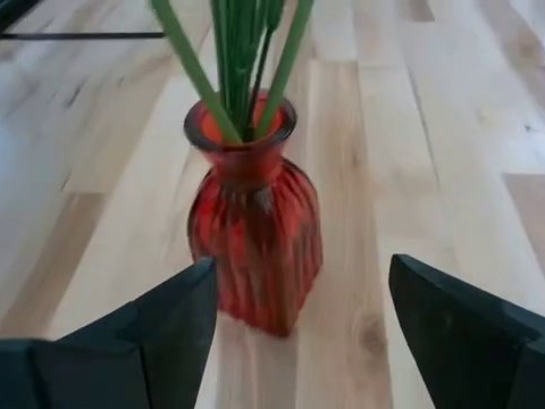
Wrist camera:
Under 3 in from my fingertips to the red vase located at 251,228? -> yes
